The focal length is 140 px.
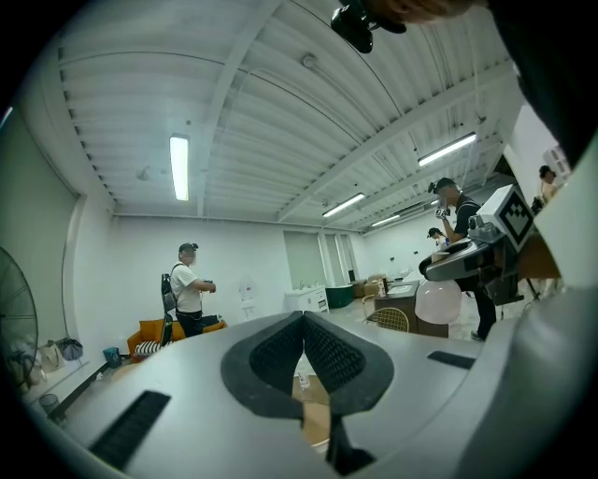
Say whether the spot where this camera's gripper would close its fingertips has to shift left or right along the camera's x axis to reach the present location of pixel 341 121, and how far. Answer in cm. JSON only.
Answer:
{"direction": "right", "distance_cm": 47.7}

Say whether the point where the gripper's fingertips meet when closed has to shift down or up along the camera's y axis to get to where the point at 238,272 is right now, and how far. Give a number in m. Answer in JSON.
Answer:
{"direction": "down", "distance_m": 0.687}

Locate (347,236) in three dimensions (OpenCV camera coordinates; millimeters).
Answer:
(1803, -133, 5502)

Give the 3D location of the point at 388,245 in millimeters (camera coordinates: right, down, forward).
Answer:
(3409, 239, 5095)

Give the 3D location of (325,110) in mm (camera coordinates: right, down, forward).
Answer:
(266, -1453, 1260)

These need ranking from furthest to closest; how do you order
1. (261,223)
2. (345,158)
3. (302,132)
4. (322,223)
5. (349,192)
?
(322,223) → (261,223) → (349,192) → (345,158) → (302,132)

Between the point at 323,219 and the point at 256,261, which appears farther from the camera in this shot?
the point at 323,219

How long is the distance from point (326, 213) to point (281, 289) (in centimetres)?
221.0

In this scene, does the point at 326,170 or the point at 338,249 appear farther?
the point at 338,249

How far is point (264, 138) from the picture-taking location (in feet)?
5.002

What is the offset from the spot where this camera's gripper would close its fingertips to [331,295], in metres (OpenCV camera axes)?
(0.838, 1.557, 3.783)

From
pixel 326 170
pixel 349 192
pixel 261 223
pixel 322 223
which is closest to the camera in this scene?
pixel 326 170

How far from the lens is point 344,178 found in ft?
8.719

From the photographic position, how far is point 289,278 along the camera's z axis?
3.672 meters

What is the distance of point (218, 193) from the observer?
2382 millimetres

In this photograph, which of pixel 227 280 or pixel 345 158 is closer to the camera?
pixel 345 158

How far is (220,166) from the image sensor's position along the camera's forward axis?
1.779 m

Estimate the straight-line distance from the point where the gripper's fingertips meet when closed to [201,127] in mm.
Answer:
1990

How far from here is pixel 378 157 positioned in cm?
211.6

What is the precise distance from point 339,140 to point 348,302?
412.8 cm

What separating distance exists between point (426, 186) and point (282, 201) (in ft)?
13.908

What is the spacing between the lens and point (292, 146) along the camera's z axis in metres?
1.730

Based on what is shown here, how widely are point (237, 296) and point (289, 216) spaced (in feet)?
8.095

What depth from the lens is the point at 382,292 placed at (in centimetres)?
155.5

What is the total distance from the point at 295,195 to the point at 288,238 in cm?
142.0

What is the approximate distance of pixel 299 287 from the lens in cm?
380.9

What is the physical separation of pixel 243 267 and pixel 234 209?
136.6 cm
